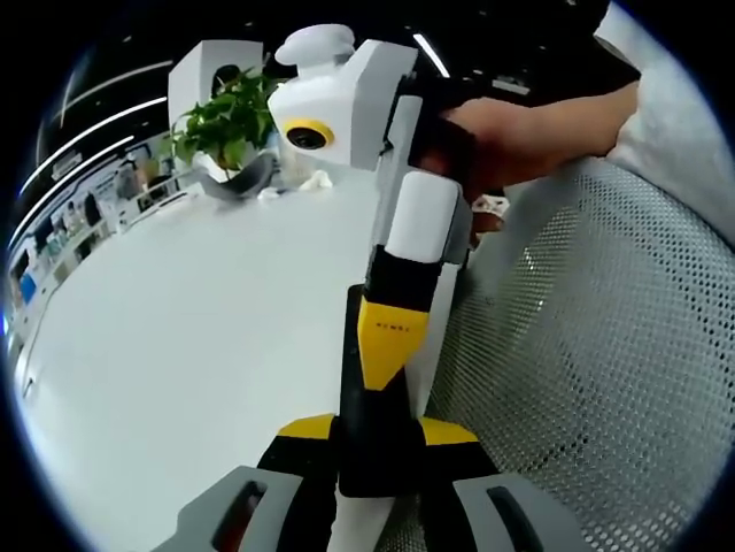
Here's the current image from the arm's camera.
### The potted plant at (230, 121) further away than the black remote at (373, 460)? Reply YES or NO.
YES

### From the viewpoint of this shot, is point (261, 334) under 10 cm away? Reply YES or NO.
NO

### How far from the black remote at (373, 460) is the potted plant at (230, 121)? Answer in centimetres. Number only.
59.8

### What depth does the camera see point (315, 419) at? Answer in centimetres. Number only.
9.8

